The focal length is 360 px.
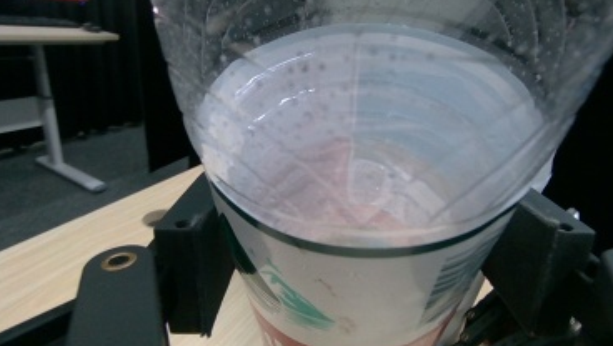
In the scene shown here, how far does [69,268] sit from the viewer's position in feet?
1.41

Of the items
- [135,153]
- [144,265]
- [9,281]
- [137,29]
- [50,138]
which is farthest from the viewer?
[135,153]

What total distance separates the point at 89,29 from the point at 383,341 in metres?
1.95

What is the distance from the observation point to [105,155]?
2141 mm

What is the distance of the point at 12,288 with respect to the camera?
396mm

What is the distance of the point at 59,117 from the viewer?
2.19 meters

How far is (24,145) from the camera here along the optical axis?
2.12m

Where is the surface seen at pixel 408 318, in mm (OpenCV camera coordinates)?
(20, 28, 70)

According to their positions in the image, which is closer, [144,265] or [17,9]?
[144,265]

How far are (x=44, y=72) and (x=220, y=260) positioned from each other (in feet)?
7.02

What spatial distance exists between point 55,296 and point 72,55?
7.251 ft

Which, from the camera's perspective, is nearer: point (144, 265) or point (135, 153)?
point (144, 265)

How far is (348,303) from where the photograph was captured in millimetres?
66

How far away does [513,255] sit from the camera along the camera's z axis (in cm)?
8.1

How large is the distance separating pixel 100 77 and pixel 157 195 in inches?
82.77

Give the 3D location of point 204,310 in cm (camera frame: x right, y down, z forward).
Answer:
(-2.1, 2.9, 7.8)

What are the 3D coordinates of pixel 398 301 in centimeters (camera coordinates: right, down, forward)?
(1.7, 2.3, 6.5)

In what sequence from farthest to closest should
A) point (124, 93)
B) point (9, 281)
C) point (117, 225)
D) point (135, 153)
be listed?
point (124, 93), point (135, 153), point (117, 225), point (9, 281)

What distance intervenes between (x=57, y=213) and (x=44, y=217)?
4.7 centimetres

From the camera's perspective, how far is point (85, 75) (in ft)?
7.33

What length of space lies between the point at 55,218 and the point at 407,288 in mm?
1852

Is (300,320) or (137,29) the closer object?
(300,320)

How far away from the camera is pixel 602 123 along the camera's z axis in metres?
1.05
